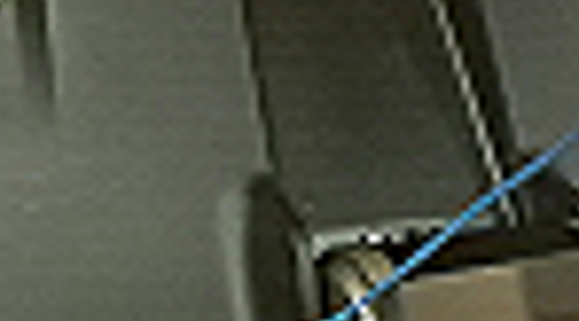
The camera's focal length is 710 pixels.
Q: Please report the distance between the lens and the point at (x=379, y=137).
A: About 509 mm from the camera.
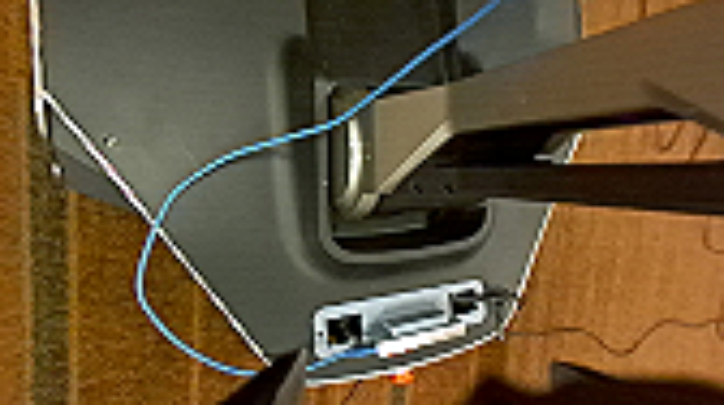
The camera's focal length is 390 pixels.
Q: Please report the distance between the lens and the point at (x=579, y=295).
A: About 1141 mm from the camera.
